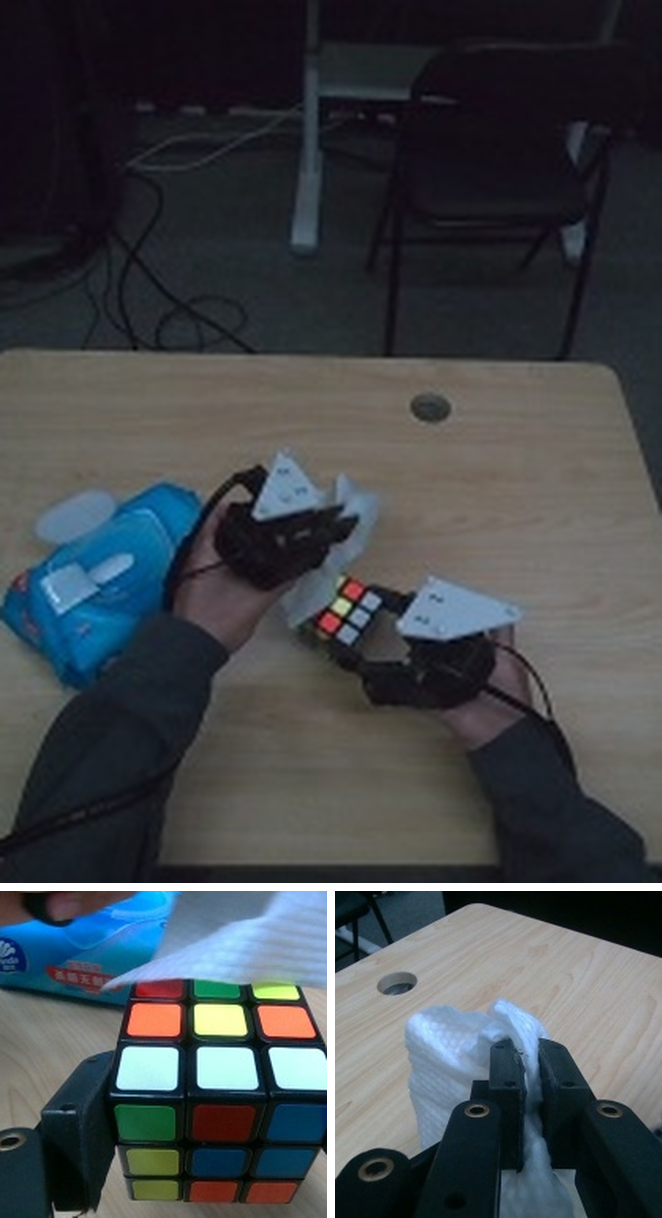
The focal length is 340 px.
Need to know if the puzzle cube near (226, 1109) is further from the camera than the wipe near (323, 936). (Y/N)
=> N.
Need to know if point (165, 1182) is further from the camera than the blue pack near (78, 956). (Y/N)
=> N.
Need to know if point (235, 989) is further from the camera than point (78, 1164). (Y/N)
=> Y.
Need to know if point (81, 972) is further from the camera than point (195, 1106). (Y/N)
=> Y.
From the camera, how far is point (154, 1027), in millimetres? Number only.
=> 86
